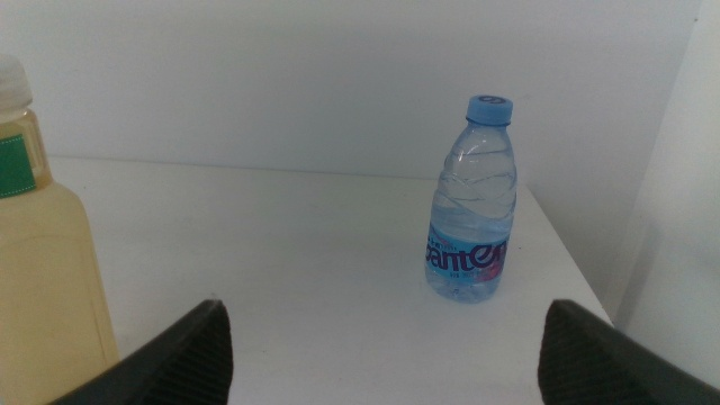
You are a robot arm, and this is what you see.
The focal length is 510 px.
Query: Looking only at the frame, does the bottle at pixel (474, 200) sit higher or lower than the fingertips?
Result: The bottle at pixel (474, 200) is higher in the frame.
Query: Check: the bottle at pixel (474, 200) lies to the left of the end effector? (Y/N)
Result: N.
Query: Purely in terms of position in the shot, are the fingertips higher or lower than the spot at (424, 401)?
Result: In the shot, the fingertips appear higher than the spot at (424, 401).
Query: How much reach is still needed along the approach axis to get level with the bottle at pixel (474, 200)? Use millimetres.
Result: 248 mm or so.
